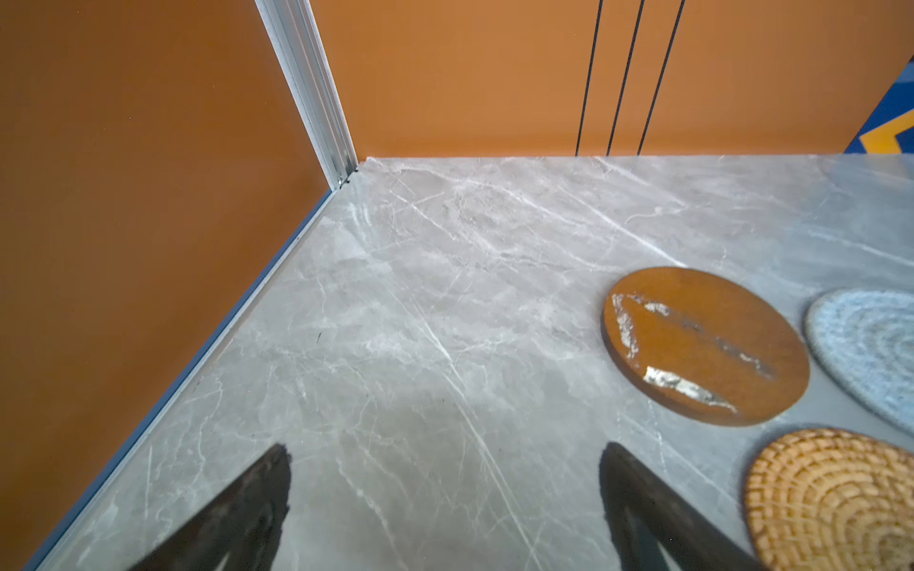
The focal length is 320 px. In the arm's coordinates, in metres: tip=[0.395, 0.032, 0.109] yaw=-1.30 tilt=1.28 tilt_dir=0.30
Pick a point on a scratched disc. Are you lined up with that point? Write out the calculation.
Scratched disc: pixel (702, 346)
Going straight down, the gripper lands at: (463, 537)
Gap right in the picture ≈ 0.155 m
Gap up in the picture ≈ 0.083 m
Picture right, in the arm's axes = (cos(yaw), sin(yaw)) = (cos(-1.30), sin(-1.30)) = (0.267, -0.964)
Picture up, in the arm's axes = (-sin(yaw), cos(yaw)) = (0.964, 0.267)
Move = gap right × picture right + gap up × picture up = 0.155 × (0.267, -0.964) + 0.083 × (0.964, 0.267) = (0.121, -0.127) m
New position = tip + move = (0.395, 0.032) + (0.121, -0.127) = (0.516, -0.095) m
Length of the move = √(0.121² + (-0.127)²) = 0.175 m
Lined up (within 0.02 m)? 0.175 ≥ 0.02, so no
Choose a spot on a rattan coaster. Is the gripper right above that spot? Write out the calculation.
Rattan coaster: pixel (814, 534)
Going straight down, the gripper lands at: (463, 537)
Gap right in the picture ≈ 0.155 m
Gap up in the picture ≈ -0.005 m
Picture right, in the arm's axes = (cos(yaw), sin(yaw)) = (cos(-1.30), sin(-1.30)) = (0.267, -0.964)
Picture up, in the arm's axes = (-sin(yaw), cos(yaw)) = (0.964, 0.267)
Move = gap right × picture right + gap up × picture up = 0.155 × (0.267, -0.964) + (-0.005) × (0.964, 0.267) = (0.037, -0.151) m
New position = tip + move = (0.395, 0.032) + (0.037, -0.151) = (0.432, -0.119) m
Length of the move = √(0.037² + (-0.151)²) = 0.155 m
Lined up (within 0.02 m)? 0.155 ≥ 0.02, so no
